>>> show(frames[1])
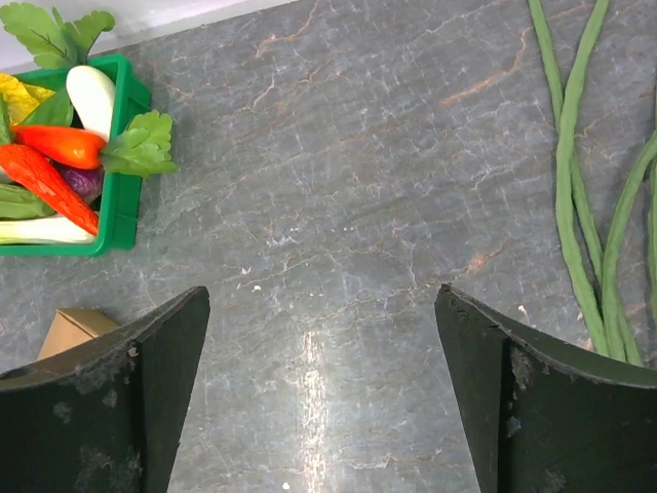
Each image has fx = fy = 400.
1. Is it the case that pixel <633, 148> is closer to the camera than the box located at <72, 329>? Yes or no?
yes
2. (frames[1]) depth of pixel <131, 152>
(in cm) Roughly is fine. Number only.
44
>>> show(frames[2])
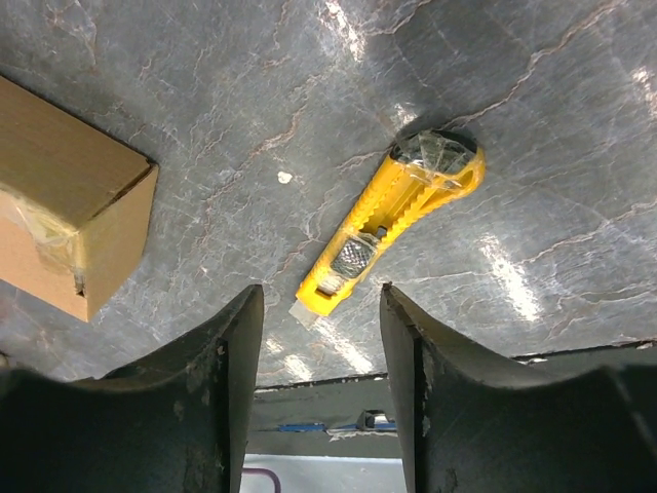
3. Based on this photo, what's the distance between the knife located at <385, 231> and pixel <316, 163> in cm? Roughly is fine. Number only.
4
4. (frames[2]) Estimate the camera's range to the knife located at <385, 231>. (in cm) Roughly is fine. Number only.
17
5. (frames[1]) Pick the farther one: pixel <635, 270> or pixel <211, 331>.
pixel <211, 331>
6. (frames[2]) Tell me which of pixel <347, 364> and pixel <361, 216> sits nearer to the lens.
pixel <361, 216>
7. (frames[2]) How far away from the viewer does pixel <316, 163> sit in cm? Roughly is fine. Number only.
17
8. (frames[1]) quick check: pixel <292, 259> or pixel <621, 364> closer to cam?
pixel <621, 364>
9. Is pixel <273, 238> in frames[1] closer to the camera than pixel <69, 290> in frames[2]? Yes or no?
no
